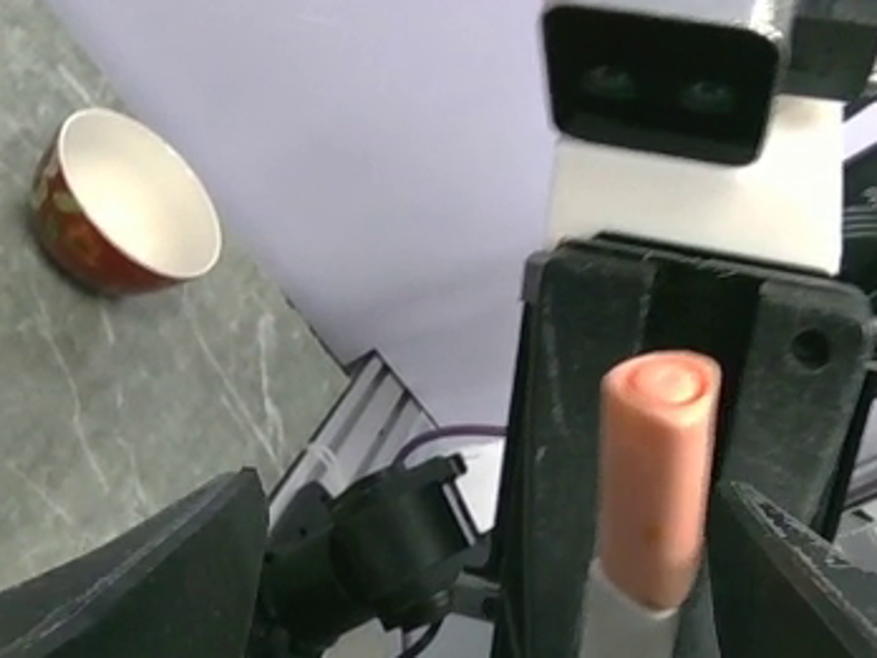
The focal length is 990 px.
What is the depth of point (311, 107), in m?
0.76
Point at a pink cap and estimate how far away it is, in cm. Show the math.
Position in the image: (661, 399)
Edges: (600, 476), (709, 482)
Apparent size = sqrt((709 - 600)^2 + (482 - 476)^2) = 109 px
Real size: about 1.2 cm
Depth = focal length * real size / apparent size = 990 * 1.2 / 109 = 10.9 cm
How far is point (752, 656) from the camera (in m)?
0.12
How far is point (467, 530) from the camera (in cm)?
54.1
